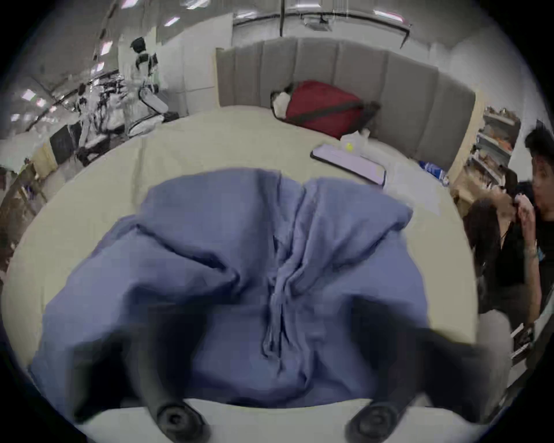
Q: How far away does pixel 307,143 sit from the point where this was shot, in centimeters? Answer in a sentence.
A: In camera coordinates, pixel 307,143 has a depth of 34.4 cm.
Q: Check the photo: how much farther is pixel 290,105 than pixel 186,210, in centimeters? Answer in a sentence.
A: Pixel 290,105 sits deeper in the scene than pixel 186,210, by 29.4 cm.
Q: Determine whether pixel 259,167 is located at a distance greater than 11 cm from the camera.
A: Yes.
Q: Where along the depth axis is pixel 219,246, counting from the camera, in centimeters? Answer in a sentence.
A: Pixel 219,246 appears at a camera distance of 13.4 cm.
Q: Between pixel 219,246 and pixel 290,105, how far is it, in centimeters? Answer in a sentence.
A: The estimated distance from pixel 219,246 to pixel 290,105 is 51.6 cm.
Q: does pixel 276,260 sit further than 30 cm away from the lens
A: No.
